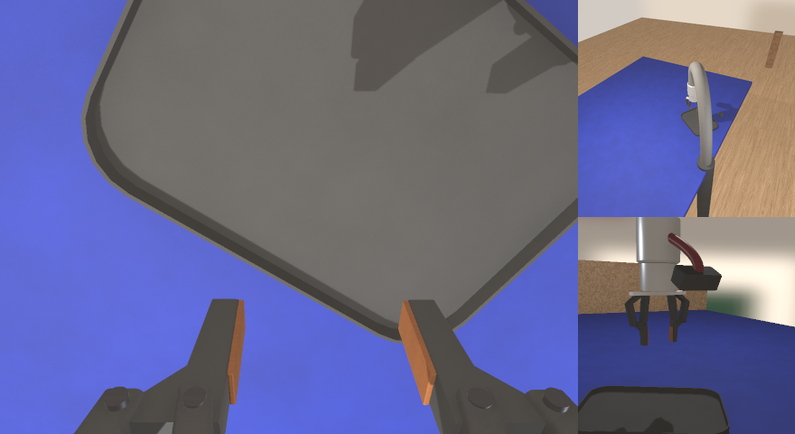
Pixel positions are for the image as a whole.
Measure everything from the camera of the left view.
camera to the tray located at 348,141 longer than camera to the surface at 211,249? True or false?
false

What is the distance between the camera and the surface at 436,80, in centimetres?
18.3 centimetres

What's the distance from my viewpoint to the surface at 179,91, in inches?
7.3 inches

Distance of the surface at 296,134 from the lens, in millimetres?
194 millimetres

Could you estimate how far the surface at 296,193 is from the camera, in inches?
8.2 inches

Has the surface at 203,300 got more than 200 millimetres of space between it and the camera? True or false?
true

